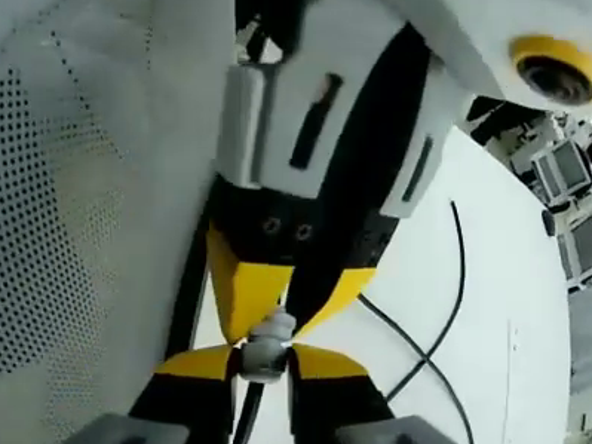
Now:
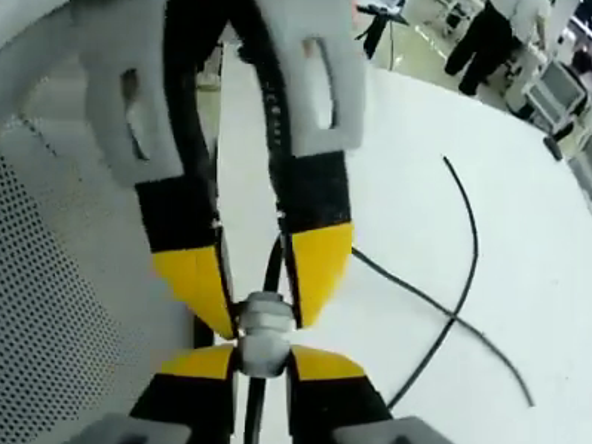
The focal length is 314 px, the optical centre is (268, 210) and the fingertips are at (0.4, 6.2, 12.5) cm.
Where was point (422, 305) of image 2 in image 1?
[398, 339]
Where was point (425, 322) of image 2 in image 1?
[398, 356]
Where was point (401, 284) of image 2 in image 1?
[381, 315]
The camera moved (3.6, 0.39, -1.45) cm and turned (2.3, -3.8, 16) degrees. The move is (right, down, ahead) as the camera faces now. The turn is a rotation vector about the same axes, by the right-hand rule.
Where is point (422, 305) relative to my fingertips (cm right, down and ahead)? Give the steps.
Same point in image 1: (398, 339)
Lens distortion: too large to triangulate
Estimated depth ≈ 32.1 cm
Right of the camera ≈ 17.8 cm
Down from the camera ≈ 11.0 cm
Offset = (right, down, depth) − fingertips = (17.8, 11.0, 32.1) − (0.4, 6.2, 12.5) = (17.4, 4.8, 19.6) cm
If I closed now, would that point be between the fingertips? no
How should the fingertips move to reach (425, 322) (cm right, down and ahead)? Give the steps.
Same point in image 1: (398, 356)
Lens distortion: too large to triangulate
Estimated depth ≈ 31.0 cm
Right of the camera ≈ 17.9 cm
Down from the camera ≈ 12.8 cm
Offset = (right, down, depth) − fingertips = (17.9, 12.8, 31.0) − (0.4, 6.2, 12.5) = (17.5, 6.6, 18.5) cm
If I closed now, would that point be between the fingertips? no
